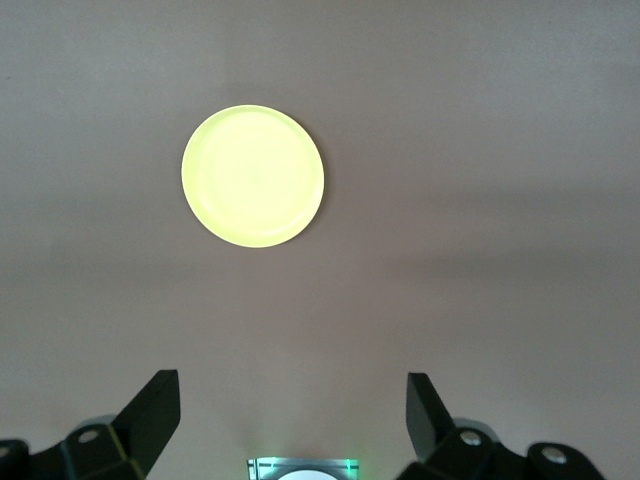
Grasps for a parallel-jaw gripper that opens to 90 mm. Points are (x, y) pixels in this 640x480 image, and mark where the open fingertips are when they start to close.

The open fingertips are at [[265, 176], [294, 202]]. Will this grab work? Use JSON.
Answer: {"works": false, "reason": "misses"}

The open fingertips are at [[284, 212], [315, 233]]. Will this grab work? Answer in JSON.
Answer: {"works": true}

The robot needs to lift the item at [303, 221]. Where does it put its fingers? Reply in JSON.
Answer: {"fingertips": [[286, 217], [302, 237]]}

